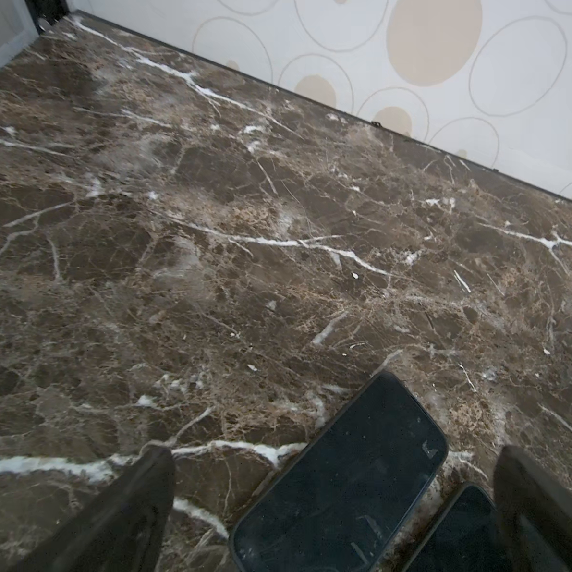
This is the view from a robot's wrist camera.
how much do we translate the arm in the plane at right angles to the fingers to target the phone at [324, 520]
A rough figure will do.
Move the gripper 0 centimeters left and 12 centimeters down.
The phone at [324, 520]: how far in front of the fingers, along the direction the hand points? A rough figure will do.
Still 5 centimeters.
